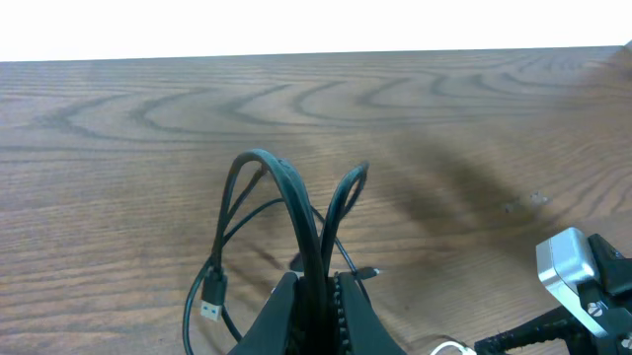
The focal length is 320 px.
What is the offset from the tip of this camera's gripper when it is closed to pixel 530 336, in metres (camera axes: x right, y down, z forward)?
(0.145, 0.075, 0.121)

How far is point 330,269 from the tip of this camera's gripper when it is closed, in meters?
0.269

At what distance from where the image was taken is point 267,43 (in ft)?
1.550

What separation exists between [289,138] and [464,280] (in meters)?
0.279

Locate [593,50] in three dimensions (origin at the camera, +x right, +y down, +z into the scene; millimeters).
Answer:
(593, -274, 683)

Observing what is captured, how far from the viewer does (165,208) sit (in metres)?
0.351

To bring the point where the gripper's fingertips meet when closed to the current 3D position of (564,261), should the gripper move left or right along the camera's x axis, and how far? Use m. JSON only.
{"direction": "right", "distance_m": 0.124}

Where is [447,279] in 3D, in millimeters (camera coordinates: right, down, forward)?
(153, 121, 378)

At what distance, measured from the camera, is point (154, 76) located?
1.404 ft

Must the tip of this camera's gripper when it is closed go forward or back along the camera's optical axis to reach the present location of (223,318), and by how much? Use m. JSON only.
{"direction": "forward", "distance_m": 0.217}

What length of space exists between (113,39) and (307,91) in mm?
260

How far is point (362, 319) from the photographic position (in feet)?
0.217

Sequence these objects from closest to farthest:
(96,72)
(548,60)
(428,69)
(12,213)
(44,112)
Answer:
1. (12,213)
2. (44,112)
3. (96,72)
4. (428,69)
5. (548,60)

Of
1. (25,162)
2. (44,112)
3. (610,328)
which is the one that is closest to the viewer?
(610,328)

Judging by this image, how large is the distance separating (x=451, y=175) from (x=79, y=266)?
452 millimetres

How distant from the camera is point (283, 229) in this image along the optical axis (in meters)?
0.367

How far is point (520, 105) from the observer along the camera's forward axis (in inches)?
21.77

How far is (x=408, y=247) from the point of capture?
0.387 meters

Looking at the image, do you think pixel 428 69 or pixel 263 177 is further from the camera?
pixel 428 69

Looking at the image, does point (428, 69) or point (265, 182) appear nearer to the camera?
point (265, 182)

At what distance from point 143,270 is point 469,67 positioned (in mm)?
589

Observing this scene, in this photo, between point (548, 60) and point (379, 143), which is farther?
point (548, 60)

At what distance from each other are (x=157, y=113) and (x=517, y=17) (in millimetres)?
608

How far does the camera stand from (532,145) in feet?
1.679

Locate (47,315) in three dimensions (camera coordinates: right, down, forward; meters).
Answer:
(-0.243, 0.124, 0.285)

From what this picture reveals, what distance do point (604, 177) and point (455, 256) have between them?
1.076ft

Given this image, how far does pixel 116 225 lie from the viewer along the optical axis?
1.090ft
